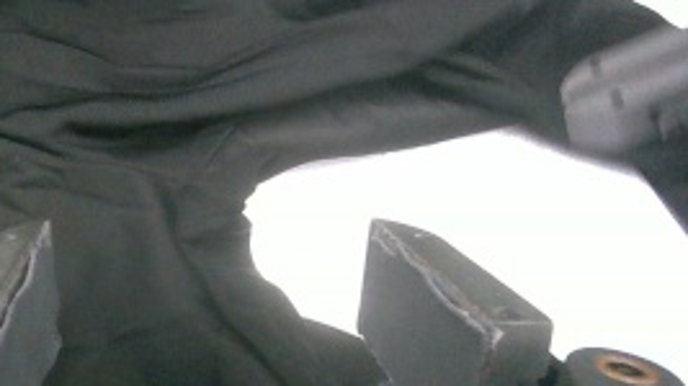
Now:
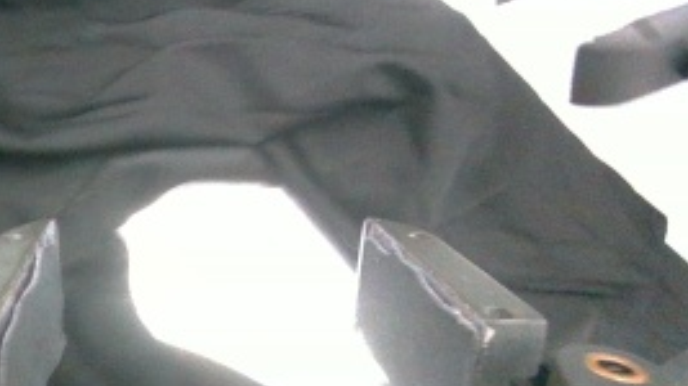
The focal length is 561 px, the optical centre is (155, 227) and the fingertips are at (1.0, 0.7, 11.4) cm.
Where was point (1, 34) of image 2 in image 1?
[115, 10]
